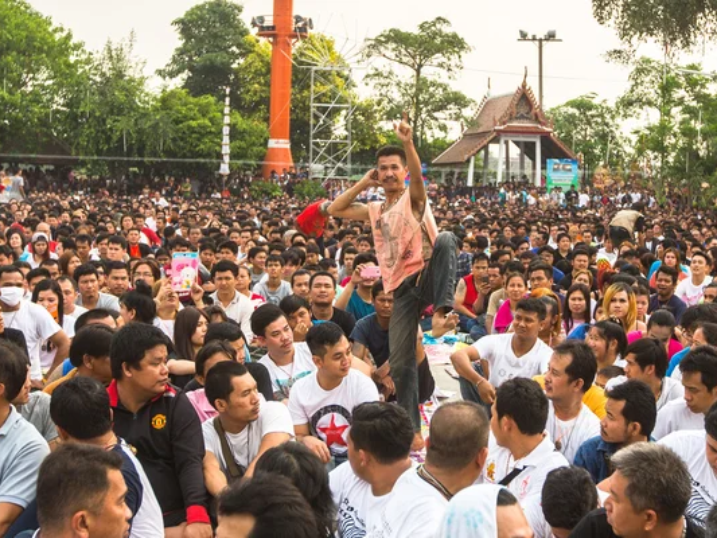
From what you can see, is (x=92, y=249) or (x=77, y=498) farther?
(x=92, y=249)

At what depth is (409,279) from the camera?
7.31 meters

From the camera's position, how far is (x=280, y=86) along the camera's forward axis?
4681 centimetres

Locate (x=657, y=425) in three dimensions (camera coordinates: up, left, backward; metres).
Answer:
(-0.90, -1.71, -6.21)

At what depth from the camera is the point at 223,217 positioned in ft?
70.7

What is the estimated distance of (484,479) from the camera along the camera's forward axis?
543cm

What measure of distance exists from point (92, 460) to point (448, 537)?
1277 millimetres

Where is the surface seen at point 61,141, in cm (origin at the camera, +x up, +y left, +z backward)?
(492, 1151, -4231)

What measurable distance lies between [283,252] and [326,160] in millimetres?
32190

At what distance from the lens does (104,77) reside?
41.1 m

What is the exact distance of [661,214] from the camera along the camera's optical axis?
31.2 metres

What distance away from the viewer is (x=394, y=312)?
7481mm

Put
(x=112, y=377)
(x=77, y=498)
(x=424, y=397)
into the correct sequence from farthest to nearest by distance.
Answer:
(x=424, y=397), (x=112, y=377), (x=77, y=498)

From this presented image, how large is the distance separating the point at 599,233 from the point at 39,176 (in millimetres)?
27637

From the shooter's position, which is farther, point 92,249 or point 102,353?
point 92,249

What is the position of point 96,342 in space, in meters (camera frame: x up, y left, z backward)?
(-0.41, 1.45, -6.03)

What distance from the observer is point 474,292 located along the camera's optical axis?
12941mm

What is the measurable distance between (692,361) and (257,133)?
42.3m

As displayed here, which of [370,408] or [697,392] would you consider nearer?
[370,408]

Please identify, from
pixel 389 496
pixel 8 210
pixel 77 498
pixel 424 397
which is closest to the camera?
pixel 77 498

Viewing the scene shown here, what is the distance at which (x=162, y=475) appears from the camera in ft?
17.1

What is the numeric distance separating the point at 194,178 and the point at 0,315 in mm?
36455

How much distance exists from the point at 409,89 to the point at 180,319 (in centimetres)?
4168
